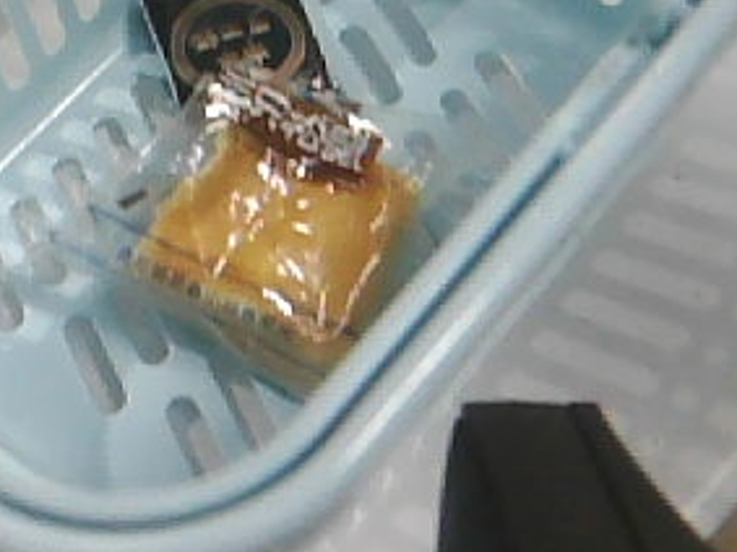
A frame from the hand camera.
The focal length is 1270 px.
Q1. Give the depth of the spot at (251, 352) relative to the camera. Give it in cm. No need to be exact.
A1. Looks like 41cm.

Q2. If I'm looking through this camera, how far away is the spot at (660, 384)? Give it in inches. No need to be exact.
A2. Roughly 17in.

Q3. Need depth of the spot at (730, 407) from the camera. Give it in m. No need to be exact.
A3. 0.44m or so.

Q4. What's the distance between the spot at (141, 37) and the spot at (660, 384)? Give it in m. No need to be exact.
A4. Roughly 0.22m.

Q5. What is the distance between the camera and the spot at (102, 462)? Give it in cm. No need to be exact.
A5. The spot at (102, 462) sits about 41cm away.

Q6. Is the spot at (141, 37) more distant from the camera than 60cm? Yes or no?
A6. no

